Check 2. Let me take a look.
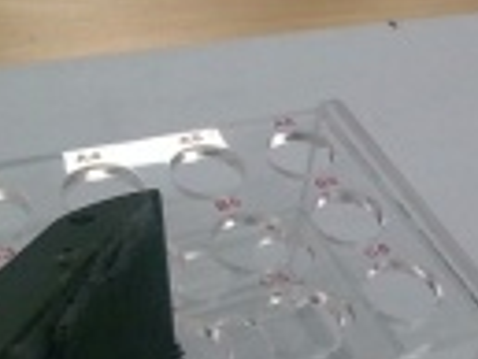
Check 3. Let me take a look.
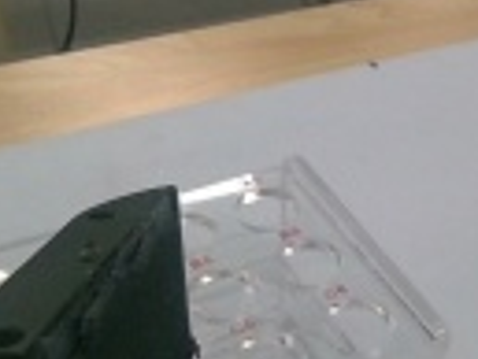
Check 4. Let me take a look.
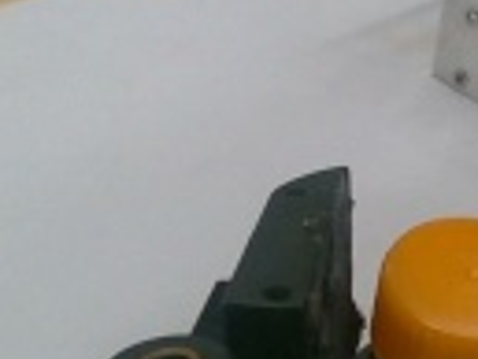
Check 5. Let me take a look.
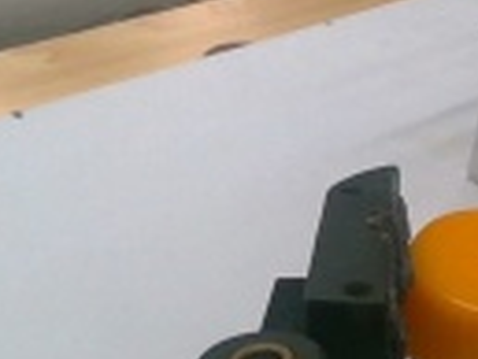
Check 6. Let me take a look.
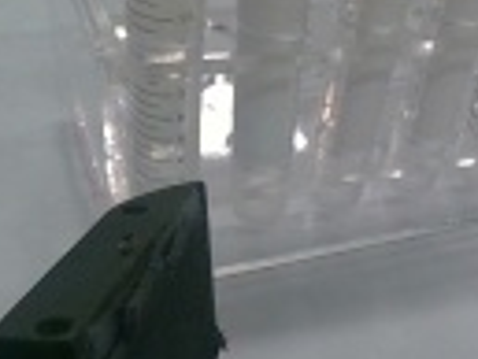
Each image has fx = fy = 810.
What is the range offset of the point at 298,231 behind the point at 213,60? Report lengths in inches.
1.8 inches
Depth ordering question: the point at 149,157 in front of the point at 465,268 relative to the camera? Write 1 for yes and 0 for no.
1
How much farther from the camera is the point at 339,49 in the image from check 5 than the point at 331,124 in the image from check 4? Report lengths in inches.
5.6 inches
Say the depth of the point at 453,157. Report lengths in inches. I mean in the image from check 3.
14.1 inches
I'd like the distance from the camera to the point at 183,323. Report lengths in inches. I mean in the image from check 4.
10.0 inches
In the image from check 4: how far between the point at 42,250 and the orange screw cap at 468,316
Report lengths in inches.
8.4 inches
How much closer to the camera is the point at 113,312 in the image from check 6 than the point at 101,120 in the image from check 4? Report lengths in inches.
10.3 inches
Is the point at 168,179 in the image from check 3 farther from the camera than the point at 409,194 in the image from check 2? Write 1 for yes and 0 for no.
1
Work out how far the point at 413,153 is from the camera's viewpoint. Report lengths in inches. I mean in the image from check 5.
15.2 inches
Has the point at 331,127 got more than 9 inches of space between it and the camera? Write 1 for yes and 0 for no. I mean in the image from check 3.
1
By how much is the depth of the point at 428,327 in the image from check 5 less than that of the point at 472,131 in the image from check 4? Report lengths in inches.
9.5 inches
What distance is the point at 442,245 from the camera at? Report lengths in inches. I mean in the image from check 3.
12.3 inches
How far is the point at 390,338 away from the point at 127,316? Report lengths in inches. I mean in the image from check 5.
9.0 inches
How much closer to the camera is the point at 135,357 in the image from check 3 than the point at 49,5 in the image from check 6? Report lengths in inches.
9.3 inches
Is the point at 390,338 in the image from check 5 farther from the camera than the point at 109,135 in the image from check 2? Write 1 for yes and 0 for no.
0
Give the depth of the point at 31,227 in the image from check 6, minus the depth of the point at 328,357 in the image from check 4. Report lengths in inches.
5.9 inches
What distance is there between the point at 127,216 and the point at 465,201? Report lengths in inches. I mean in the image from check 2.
9.1 inches
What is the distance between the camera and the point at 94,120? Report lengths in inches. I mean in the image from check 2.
12.5 inches
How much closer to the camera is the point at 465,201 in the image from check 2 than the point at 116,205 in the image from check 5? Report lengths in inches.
2.0 inches
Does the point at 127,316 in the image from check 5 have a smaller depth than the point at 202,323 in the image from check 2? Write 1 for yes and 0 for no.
0
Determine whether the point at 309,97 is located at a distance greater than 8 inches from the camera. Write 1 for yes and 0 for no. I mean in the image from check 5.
1
